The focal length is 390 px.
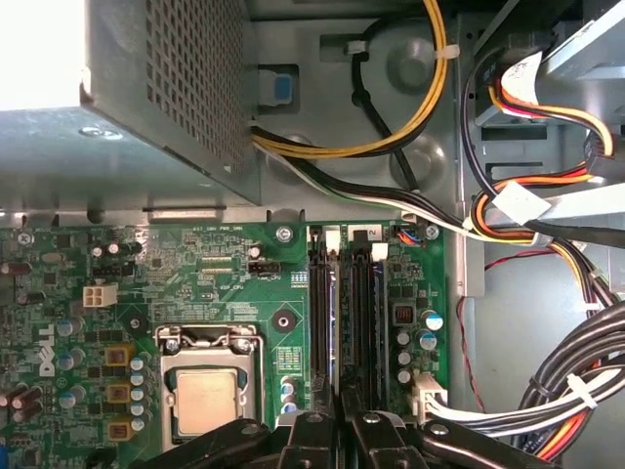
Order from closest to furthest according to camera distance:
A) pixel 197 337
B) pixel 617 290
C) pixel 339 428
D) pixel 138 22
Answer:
pixel 138 22 < pixel 339 428 < pixel 617 290 < pixel 197 337

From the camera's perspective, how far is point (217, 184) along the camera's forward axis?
0.12m

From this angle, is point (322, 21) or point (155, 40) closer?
point (155, 40)

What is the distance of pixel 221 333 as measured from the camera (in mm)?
191

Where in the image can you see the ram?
[336,304]

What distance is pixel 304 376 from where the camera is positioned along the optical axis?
0.19 m

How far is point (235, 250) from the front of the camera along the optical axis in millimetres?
194

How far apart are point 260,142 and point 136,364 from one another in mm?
121

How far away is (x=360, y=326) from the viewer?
0.590 ft

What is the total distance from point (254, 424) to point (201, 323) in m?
0.10

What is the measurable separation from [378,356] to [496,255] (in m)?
0.08

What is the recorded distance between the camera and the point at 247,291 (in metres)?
0.19

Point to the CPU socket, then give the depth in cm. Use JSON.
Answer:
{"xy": [207, 397], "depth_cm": 18.7}

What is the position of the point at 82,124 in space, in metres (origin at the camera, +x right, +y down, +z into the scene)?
(-0.036, -0.018, 0.061)

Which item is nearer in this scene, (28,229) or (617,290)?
(617,290)

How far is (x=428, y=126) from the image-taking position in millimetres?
202

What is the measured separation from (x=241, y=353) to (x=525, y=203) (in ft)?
0.46

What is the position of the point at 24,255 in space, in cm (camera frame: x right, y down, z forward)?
(-14.7, 0.8, 19.6)

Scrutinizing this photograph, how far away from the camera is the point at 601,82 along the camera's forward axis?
141mm
